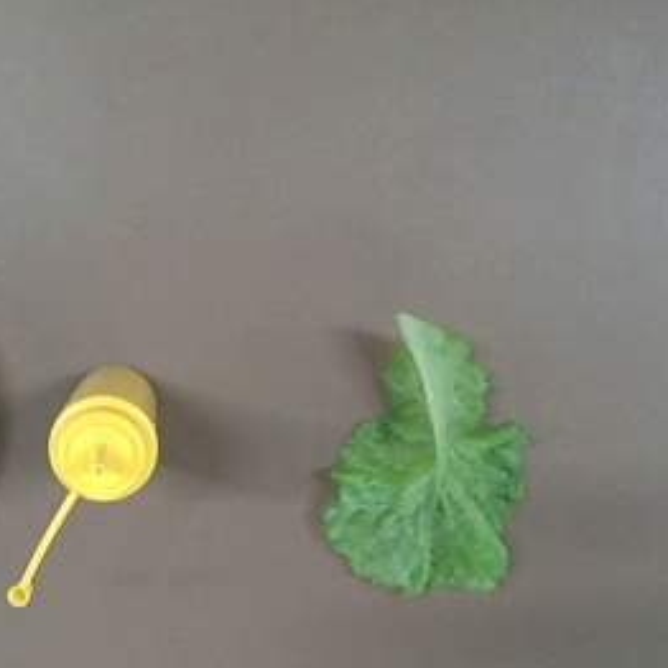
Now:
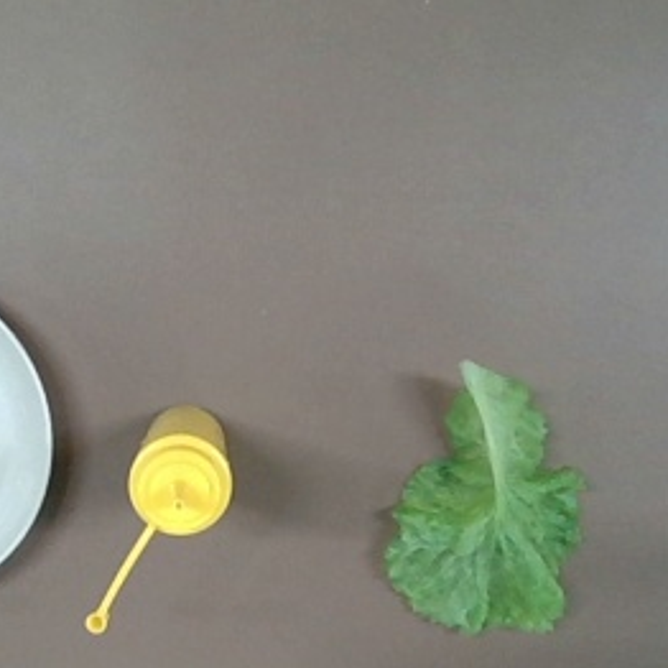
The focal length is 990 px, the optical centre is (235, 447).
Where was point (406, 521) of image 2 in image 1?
[346, 481]
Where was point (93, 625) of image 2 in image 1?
[15, 598]
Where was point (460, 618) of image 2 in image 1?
[402, 579]
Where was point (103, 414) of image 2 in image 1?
[27, 376]
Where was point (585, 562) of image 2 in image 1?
[528, 519]
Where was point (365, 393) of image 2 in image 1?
[301, 350]
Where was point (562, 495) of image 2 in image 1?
[504, 451]
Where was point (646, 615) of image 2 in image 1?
[590, 572]
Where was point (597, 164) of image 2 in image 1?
[537, 106]
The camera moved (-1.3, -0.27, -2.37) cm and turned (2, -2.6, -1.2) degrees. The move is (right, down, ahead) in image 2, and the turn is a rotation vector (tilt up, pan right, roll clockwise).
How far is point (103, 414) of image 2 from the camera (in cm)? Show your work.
Match in image 1: (27, 376)
Lens distortion: small
Without the rotation = (27, 376) rotated by (-2, 2.6, 1.2) degrees = (75, 407)
Parallax in x = 75 − 103 = -28 px
Pixels from centre = 75 − 235 = -160 px
Depth = (focal length × move right − pixels from centre × move ahead) ÷ parallax = (990 × (-1.3) − (-160) × (-2.37)) ÷ (-28) = (-1287 − 379.2) ÷ (-28) = -1666.2 ÷ (-28) = 59.5 cm
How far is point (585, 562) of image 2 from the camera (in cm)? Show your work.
Match in image 1: (528, 519)
Lens distortion: small
Without the rotation = (528, 519) rotated by (-2, 2.6, 1.2) degrees = (577, 562)
Parallax in x = 577 − 585 = -8 px, too small to triangulate
Depth ≈ 60.2 cm
